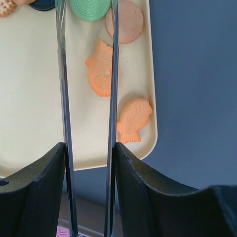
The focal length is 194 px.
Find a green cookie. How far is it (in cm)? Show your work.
Pixel: (91, 9)
Endpoints: (72, 10), (107, 10)
Size in pixels = 107 - 72 = 35 px
Physical size ≈ 3.6 cm
Distance = focal length · physical size / size in pixels = 194 · 3.6 / 35 = 20.0 cm
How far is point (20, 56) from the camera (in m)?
0.22
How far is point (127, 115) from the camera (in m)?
0.23
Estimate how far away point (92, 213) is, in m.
0.26
